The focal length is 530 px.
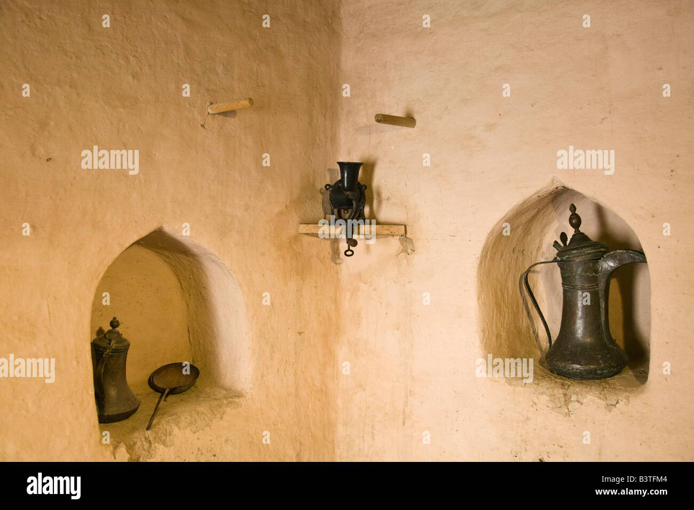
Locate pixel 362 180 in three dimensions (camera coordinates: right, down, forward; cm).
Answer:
(8, -36, 255)

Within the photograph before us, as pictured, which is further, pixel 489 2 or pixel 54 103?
pixel 489 2

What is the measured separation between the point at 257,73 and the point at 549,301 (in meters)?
1.73

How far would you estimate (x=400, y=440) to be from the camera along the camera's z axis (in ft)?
8.13

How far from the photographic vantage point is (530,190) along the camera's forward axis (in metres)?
2.19

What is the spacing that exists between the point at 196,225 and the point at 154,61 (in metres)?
0.64

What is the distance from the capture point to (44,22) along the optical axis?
68.6 inches

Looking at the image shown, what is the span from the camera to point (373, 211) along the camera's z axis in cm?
253

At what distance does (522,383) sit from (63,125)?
2024 millimetres

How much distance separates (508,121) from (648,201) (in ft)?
2.05

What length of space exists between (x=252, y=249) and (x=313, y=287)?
384mm

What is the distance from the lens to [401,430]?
2.48 metres

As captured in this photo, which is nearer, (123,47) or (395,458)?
(123,47)

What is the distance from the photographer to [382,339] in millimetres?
2525

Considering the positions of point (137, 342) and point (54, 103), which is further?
point (137, 342)

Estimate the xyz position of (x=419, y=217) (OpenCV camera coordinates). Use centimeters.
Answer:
(33, -17, 243)

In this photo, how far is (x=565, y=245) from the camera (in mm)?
2309

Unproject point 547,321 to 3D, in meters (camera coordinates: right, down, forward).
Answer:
(0.98, 0.32, 2.61)

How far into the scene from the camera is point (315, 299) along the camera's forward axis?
99.7 inches

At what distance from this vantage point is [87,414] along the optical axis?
1.84 metres

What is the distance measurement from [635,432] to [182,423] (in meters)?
1.77
